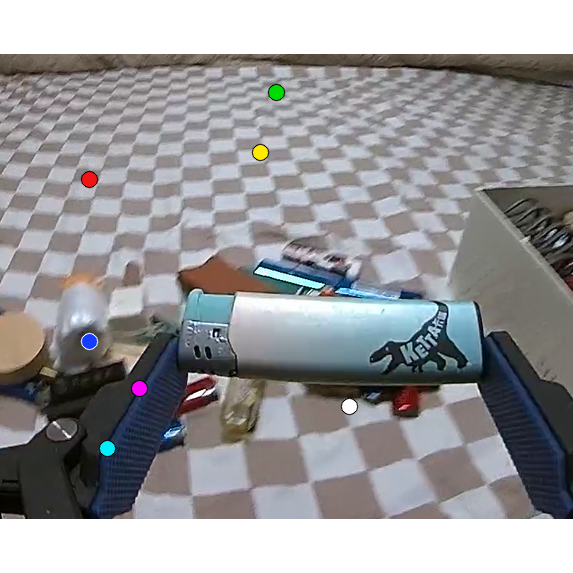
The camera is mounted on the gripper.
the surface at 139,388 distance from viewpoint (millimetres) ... 93
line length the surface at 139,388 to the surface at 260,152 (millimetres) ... 572
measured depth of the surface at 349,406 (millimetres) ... 331
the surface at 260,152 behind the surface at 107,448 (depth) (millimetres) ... 546
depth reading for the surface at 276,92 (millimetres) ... 816
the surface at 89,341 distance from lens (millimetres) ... 310
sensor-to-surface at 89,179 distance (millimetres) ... 556
